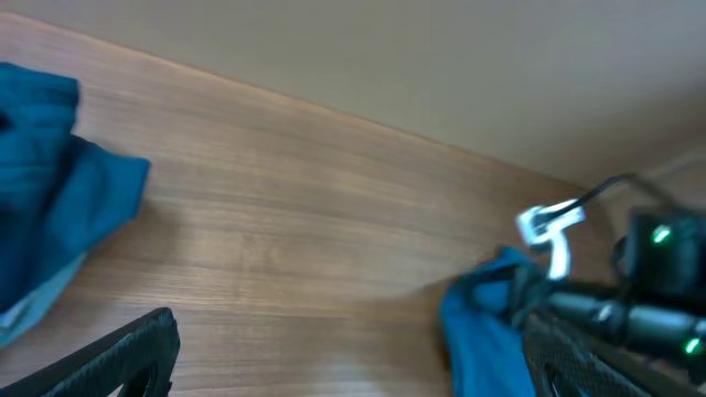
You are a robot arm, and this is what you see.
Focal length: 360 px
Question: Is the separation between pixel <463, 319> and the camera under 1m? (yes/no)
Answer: Yes.

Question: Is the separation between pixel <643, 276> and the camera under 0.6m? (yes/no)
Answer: Yes.

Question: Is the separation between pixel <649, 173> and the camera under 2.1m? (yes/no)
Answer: Yes.

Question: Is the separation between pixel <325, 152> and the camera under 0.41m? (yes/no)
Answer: No.

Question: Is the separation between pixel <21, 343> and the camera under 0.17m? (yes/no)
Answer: No.

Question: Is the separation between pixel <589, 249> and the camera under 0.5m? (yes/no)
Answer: No.

